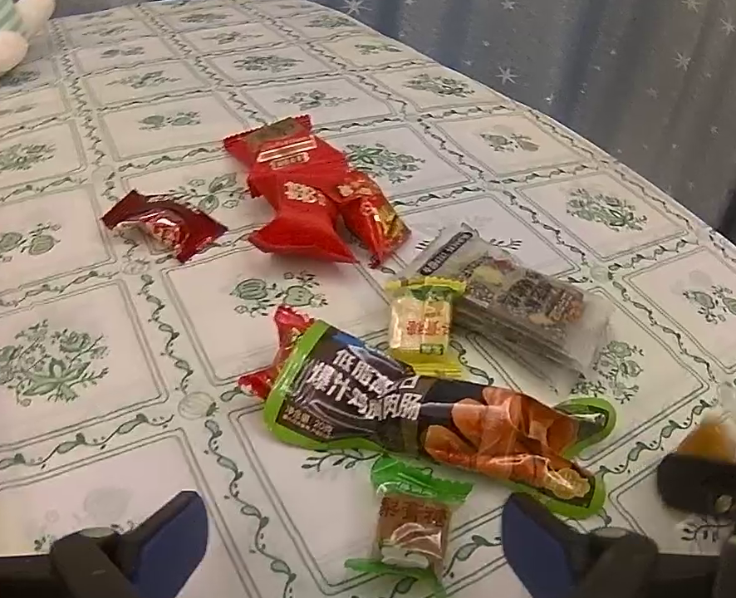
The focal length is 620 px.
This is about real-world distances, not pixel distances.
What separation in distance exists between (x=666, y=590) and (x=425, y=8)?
85.5 cm

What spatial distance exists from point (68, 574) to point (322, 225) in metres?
0.19

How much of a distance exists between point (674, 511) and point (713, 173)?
3.554 feet

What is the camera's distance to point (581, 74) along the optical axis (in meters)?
0.95

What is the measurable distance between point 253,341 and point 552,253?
0.16 metres

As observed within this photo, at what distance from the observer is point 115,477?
0.18 m

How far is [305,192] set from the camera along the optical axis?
0.877 feet

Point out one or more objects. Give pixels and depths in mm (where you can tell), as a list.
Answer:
- yellow-green candy (423, 317): 225 mm
- small green-wrapped candy (410, 529): 162 mm
- patterned tablecloth (60, 259): 254 mm
- green sausage pack (442, 429): 183 mm
- clear packet (529, 305)

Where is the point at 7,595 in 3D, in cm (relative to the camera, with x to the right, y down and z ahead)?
(-5.6, 4.5, 7.6)

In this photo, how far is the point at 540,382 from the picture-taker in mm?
229

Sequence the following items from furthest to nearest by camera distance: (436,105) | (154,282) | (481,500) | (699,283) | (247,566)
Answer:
(436,105)
(699,283)
(154,282)
(481,500)
(247,566)

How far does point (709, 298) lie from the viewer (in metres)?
0.28

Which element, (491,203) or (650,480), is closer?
(650,480)

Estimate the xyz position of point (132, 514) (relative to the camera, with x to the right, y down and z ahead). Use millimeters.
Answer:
(-71, 64, 168)

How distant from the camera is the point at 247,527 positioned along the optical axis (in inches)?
6.70

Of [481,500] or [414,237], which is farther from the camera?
[414,237]

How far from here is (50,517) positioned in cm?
16.2

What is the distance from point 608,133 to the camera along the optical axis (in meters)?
1.08
